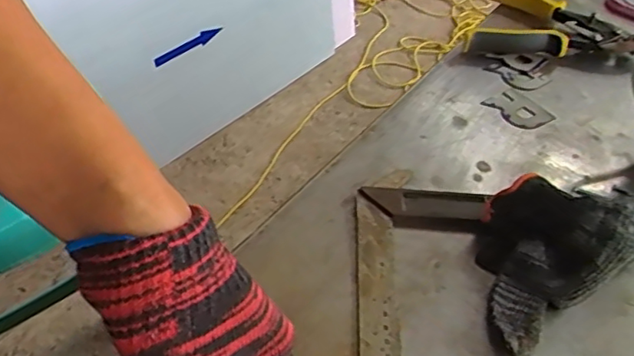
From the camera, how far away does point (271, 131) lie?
160.7 centimetres

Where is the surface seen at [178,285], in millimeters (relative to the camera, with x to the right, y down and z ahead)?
(-56, 44, 243)

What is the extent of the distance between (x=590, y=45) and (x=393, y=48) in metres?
1.482

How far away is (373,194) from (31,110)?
26.6cm

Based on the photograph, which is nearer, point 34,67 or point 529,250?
point 34,67

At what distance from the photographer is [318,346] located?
14.21 inches

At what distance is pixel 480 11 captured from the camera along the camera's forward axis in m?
2.255

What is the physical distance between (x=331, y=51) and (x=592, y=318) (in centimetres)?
164.6

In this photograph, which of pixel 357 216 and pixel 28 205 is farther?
pixel 357 216

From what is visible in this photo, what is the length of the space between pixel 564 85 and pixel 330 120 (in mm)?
1185

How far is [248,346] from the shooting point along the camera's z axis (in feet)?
0.870

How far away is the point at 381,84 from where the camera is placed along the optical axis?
1.978 metres

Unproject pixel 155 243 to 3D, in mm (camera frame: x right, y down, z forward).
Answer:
(-65, 26, 240)

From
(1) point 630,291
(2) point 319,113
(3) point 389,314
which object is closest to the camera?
(3) point 389,314

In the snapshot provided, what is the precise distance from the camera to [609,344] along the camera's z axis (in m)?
0.387

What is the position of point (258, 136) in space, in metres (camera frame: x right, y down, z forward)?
(-0.159, -0.111, 1.610)

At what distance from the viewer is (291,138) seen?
1621 millimetres

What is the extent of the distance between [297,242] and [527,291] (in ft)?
0.525

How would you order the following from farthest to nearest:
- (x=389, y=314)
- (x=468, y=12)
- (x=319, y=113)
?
(x=468, y=12)
(x=319, y=113)
(x=389, y=314)

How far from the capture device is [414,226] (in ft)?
1.475

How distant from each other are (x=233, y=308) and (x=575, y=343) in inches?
9.64

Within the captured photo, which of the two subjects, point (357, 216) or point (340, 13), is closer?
point (357, 216)

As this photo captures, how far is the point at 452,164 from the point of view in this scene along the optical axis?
510 millimetres
